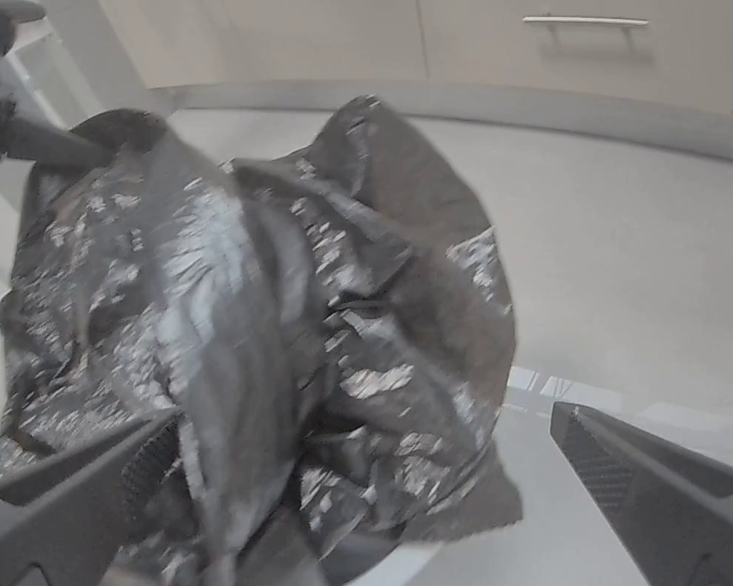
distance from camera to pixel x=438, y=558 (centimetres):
31.8
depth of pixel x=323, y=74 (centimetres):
61.4
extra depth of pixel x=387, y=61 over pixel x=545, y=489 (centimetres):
21.5
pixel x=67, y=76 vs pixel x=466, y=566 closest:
pixel x=466, y=566
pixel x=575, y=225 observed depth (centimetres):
47.3
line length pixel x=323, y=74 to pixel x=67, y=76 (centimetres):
43.7
